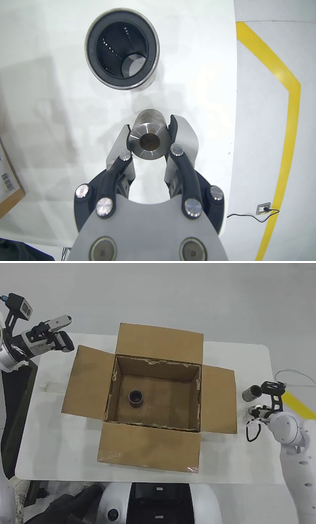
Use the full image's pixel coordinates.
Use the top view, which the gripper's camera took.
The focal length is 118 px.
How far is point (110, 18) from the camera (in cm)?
7.1
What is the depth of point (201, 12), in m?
0.122
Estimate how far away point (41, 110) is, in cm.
15.8
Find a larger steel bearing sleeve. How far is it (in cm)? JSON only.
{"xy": [121, 65], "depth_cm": 14.1}
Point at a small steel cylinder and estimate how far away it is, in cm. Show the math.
Position in the image: (148, 140)
Edge pixels: (128, 141), (167, 129)
Apparent size = √((167 − 128)² + (141 − 129)²) = 41 px
Actual size ≈ 3.3 cm
Distance = focal length × actual size / apparent size = 118 × 3.3 / 41 = 9.5 cm
